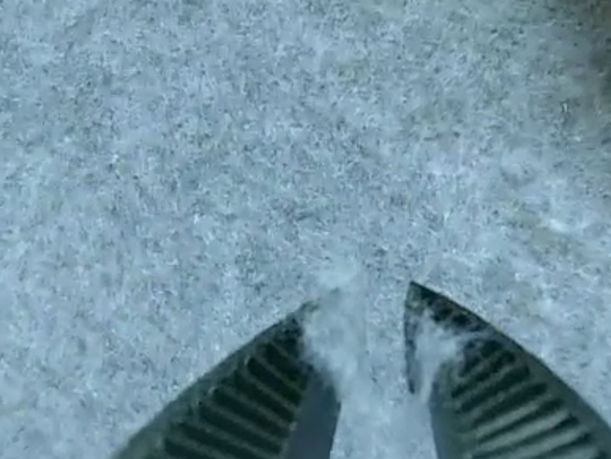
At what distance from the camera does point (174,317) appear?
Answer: Approx. 20.3 cm
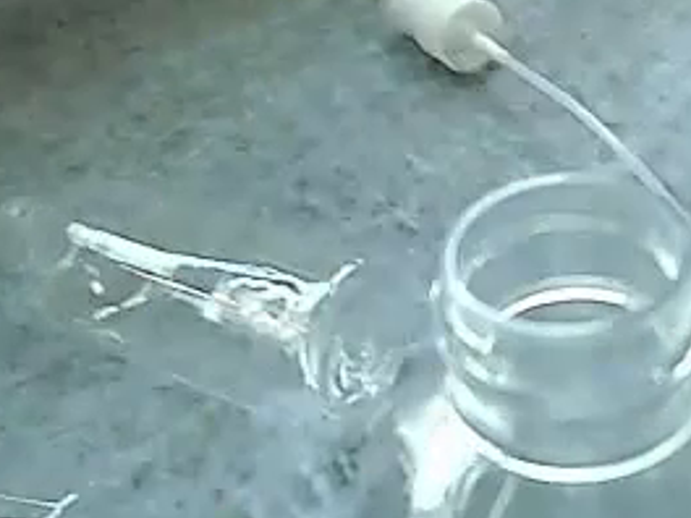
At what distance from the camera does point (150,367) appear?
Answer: Approx. 28.9 cm
